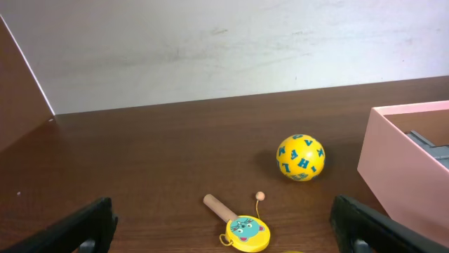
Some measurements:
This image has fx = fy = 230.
> Please provide the camera-relative position of the yellow rattle drum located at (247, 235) as an (x, y, z) triple in inches, using the convention x right, y up, z backward.
(0.9, -4.7, -9.9)
> what's the x/y/z offset of the yellow ball from the fingertips in inches? camera axes: x right, y up, z backward
(4.0, -0.2, -8.6)
